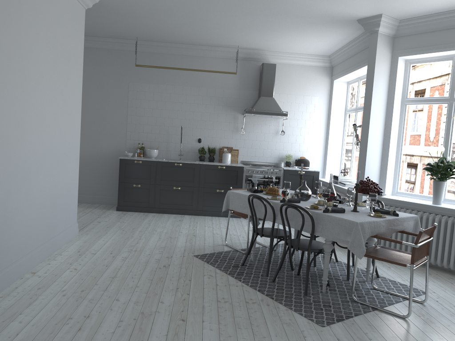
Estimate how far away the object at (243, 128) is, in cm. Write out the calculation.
Edge pixels: (244, 115), (244, 134)
True span ≈ 38.7 cm
Span in pixels = 134 - 115 = 19 px
Focal length ≈ 390 px
Distance from the camera = focal length * true span / span in pixels = 390 * 38.7 / 19 = 794.4 cm
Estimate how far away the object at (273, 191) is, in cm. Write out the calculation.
Edge pixels: (265, 191), (279, 193)
True span ≈ 18.5 cm
Span in pixels = sqrt((279 - 265)^2 + (193 - 191)^2) = 14 px
Distance from the camera = focal length * true span / span in pixels = 390 * 18.5 / 14 = 515.4 cm
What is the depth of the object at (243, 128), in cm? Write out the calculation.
Edge pixels: (244, 114), (243, 134)
True span ≈ 40.7 cm
Span in pixels = sqrt((244 - 243)^2 + (134 - 114)^2) = 20 px
Distance from the camera = focal length * true span / span in pixels = 390 * 40.7 / 20 = 793.7 cm
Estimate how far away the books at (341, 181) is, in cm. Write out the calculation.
Edge pixels: (333, 181), (352, 181)
True span ≈ 36.5 cm
Span in pixels = 352 - 333 = 19 px
Distance from the camera = focal length * true span / span in pixels = 390 * 36.5 / 19 = 749.2 cm
